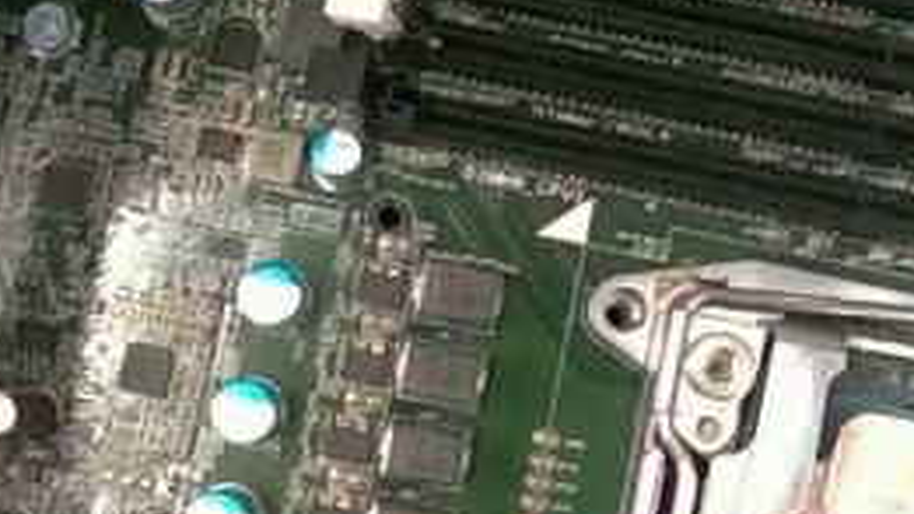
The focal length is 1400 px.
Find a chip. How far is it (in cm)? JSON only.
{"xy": [460, 291], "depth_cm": 17.6}
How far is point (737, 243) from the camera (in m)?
0.183
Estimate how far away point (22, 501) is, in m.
0.178
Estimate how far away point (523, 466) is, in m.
0.179
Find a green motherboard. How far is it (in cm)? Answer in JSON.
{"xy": [117, 166], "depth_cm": 18.3}
